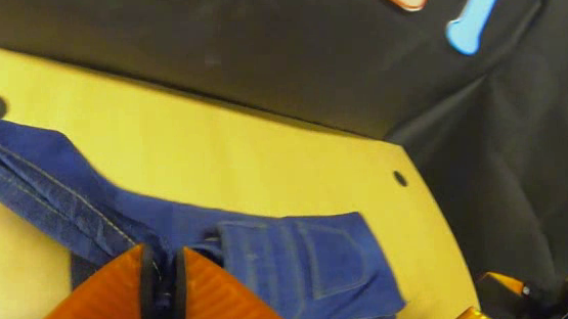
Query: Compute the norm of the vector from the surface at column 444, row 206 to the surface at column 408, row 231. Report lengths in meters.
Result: 0.284 meters
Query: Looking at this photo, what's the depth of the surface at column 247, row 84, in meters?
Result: 0.500 meters
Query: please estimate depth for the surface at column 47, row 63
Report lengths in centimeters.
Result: 36.3 centimeters
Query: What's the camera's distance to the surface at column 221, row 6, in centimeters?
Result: 36.5 centimeters
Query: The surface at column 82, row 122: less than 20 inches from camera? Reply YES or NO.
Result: YES
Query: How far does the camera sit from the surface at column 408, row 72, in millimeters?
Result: 603 millimeters
